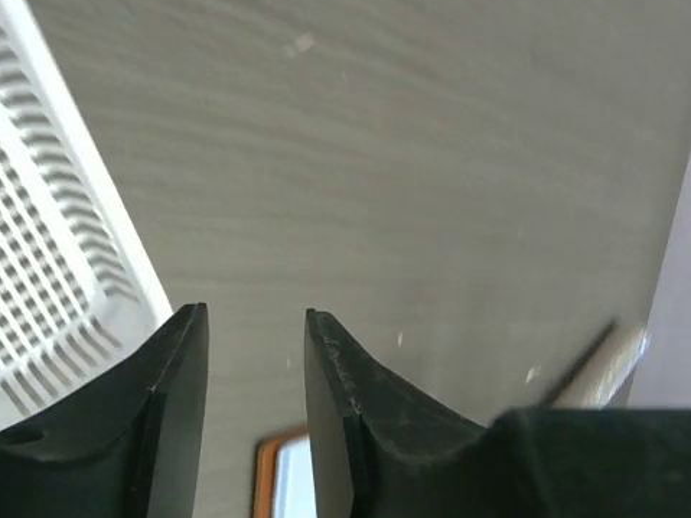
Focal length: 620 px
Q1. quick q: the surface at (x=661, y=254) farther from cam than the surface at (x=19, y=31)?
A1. yes

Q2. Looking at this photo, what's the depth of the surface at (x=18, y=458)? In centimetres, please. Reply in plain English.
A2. The camera is separated from the surface at (x=18, y=458) by 4.2 centimeters.

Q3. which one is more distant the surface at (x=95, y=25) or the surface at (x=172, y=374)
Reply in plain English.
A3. Between the surface at (x=95, y=25) and the surface at (x=172, y=374), the more distant from the lens is the surface at (x=95, y=25).

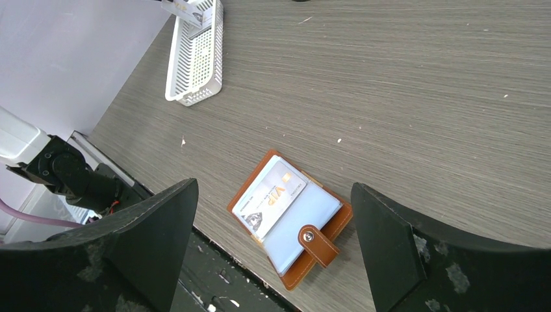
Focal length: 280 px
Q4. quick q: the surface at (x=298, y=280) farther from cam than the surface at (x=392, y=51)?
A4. no

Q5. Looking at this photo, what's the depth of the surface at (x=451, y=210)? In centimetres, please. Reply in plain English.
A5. The camera is separated from the surface at (x=451, y=210) by 26.4 centimeters.

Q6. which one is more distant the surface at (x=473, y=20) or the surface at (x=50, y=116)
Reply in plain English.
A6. Between the surface at (x=473, y=20) and the surface at (x=50, y=116), the more distant from the lens is the surface at (x=50, y=116).

